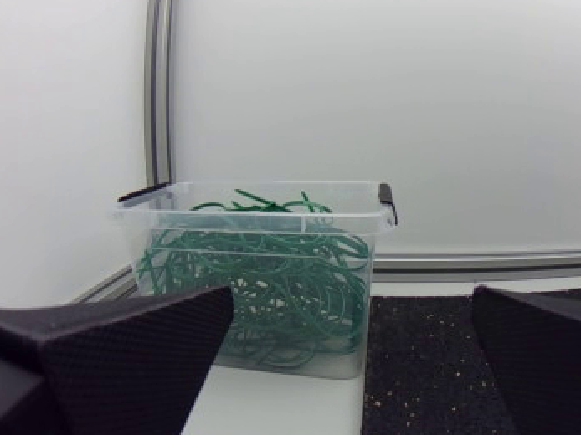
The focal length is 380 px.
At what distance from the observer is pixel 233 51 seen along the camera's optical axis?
1.994ft

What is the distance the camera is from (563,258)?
52.1 centimetres

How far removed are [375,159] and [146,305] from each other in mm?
564

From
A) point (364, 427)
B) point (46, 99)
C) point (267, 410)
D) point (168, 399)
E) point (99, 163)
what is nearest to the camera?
point (168, 399)

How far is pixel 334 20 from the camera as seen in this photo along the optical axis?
559mm

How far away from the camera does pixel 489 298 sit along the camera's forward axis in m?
0.090

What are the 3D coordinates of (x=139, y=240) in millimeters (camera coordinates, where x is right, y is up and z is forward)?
(-152, -24, 361)

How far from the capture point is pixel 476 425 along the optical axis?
0.818ft

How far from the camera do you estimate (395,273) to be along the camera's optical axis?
0.592m

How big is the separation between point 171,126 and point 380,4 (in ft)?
1.370

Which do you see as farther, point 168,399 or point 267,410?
point 267,410

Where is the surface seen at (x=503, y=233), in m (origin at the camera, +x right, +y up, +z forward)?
(0.362, -0.032, 0.578)

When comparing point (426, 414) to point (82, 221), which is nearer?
point (426, 414)

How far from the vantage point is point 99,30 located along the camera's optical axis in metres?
0.466

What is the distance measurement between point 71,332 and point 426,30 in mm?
625

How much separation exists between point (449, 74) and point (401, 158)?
0.161 m

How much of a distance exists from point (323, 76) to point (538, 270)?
488 mm

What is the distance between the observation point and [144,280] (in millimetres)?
377

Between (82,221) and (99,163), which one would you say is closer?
(82,221)

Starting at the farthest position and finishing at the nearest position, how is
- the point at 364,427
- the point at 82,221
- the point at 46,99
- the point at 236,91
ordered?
the point at 236,91 → the point at 82,221 → the point at 46,99 → the point at 364,427

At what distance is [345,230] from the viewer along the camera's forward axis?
29.4cm

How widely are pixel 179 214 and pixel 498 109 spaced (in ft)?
1.670

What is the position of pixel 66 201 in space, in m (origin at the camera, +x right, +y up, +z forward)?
(-0.306, 0.016, 0.451)
